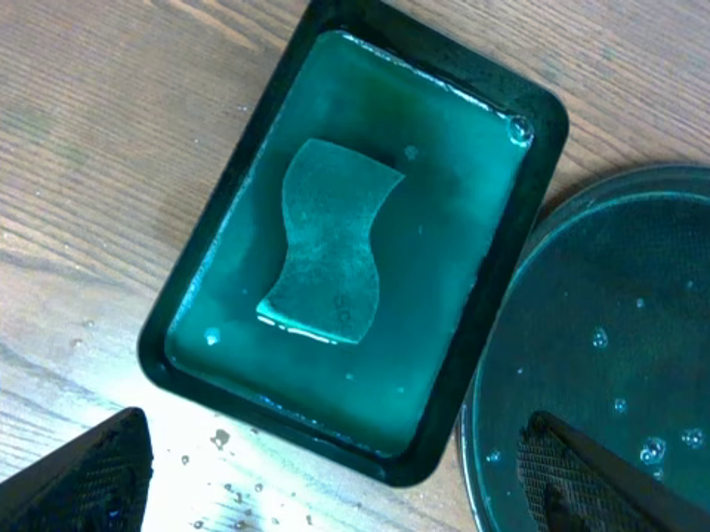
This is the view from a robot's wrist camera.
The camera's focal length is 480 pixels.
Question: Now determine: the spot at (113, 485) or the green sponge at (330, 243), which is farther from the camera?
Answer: the green sponge at (330, 243)

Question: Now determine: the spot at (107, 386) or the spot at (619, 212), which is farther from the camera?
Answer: the spot at (619, 212)

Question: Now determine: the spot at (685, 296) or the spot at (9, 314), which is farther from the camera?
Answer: the spot at (685, 296)

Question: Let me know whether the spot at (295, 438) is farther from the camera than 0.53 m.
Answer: nope

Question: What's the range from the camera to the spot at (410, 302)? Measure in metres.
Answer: 0.325 m

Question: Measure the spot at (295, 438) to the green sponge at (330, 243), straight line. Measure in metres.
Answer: 0.121 m

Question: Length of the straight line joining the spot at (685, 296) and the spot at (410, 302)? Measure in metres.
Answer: 0.213 m

